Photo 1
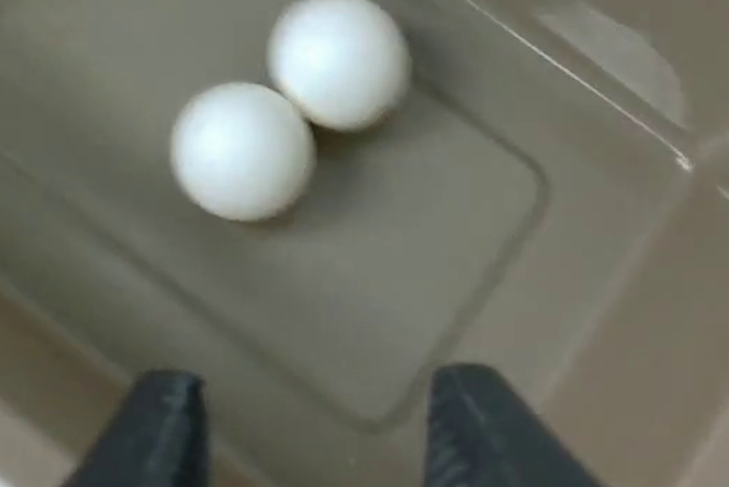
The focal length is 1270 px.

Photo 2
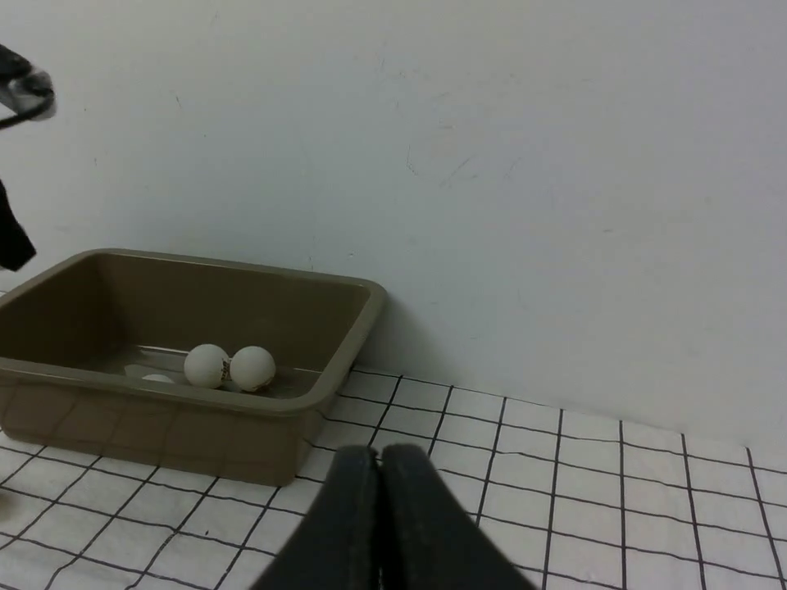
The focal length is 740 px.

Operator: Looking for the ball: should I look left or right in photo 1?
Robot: Left.
